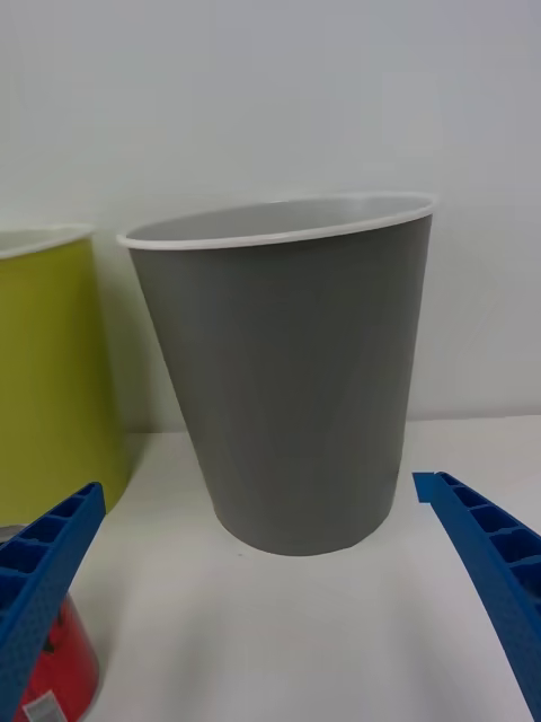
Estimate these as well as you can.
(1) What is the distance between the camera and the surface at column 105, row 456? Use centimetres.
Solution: 37.0 cm
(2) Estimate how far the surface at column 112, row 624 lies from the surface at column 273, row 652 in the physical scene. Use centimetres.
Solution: 10.7 cm
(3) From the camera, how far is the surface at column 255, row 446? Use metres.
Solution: 0.275 m
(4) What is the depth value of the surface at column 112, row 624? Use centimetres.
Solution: 28.3 cm
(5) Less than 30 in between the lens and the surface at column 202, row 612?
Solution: yes
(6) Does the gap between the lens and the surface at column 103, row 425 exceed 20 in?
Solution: no
